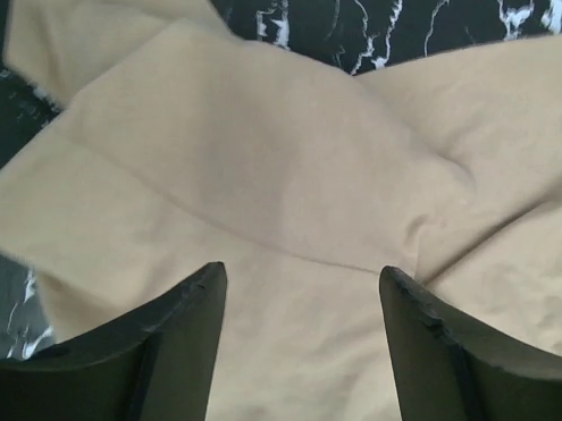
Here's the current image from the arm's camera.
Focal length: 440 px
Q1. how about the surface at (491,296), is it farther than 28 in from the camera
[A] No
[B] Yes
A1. [A]

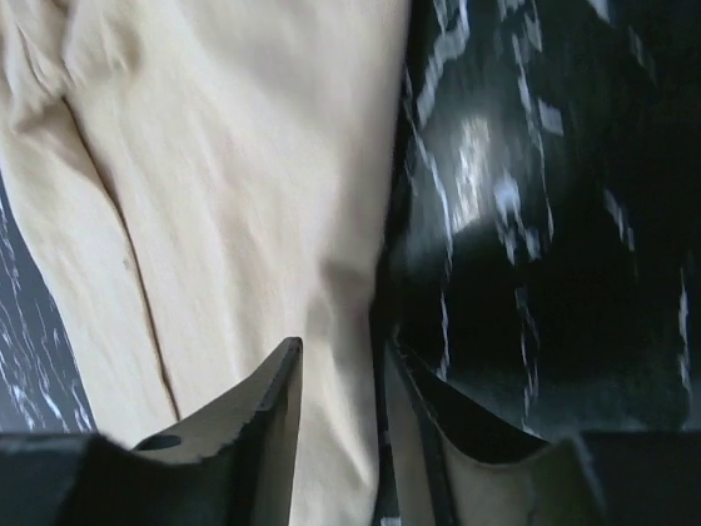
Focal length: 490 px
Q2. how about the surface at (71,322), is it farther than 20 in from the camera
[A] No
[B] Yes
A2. [A]

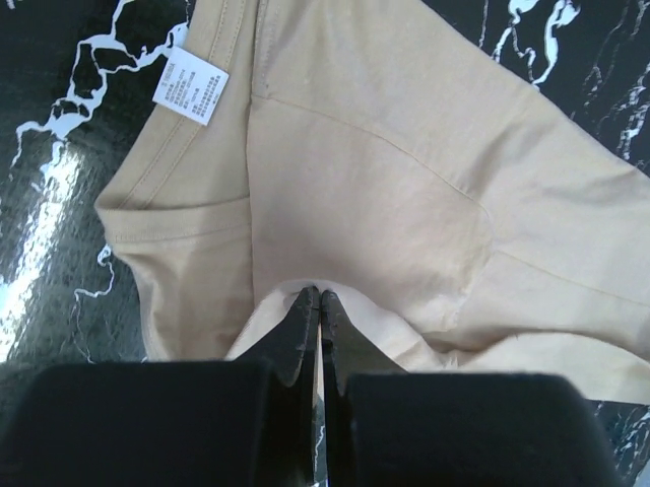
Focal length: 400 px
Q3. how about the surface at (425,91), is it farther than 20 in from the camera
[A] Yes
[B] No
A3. [B]

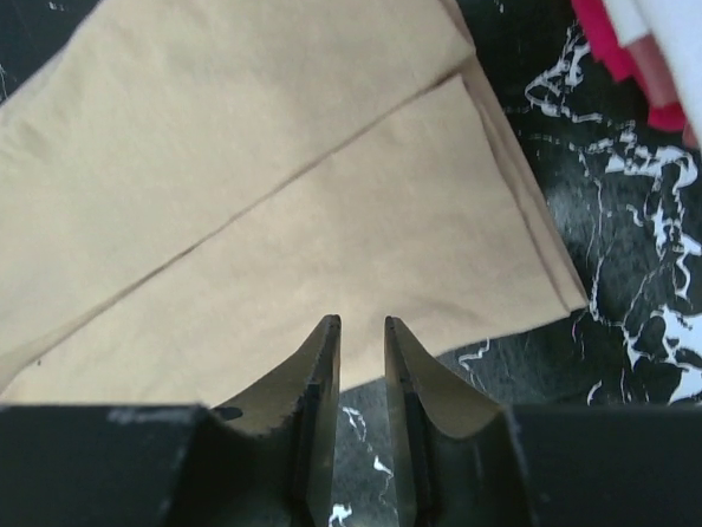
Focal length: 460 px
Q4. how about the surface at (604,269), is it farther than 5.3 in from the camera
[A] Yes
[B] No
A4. [A]

